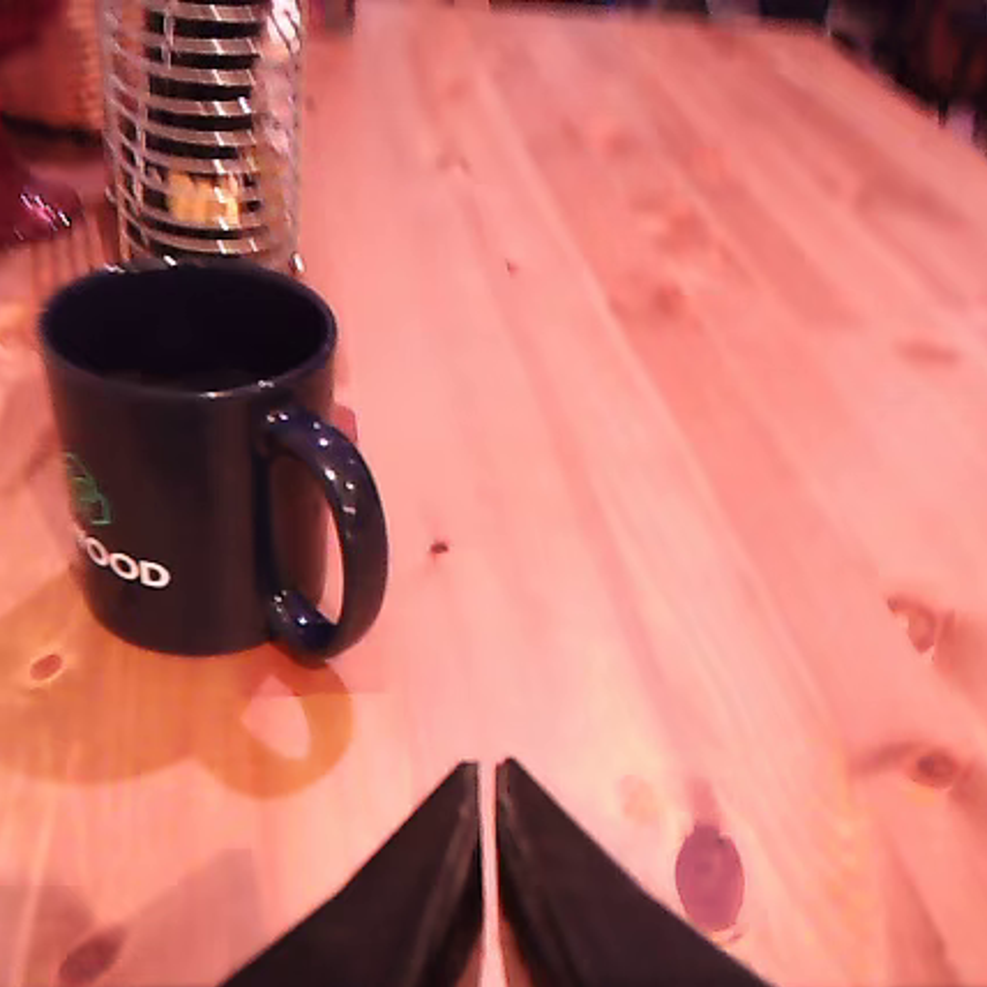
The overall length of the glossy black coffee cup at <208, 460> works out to 12 centimetres.
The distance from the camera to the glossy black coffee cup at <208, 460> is 28 centimetres.
